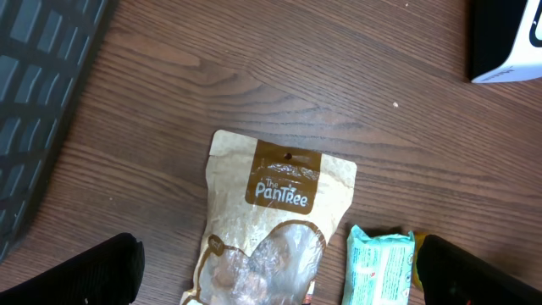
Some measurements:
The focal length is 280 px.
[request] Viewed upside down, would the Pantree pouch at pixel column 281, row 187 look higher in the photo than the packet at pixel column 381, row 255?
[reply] No
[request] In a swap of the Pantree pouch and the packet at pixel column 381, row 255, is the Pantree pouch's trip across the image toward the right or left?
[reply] Right
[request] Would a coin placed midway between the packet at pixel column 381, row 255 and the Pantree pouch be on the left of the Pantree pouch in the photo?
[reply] No
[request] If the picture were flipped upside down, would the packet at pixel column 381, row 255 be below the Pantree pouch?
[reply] No
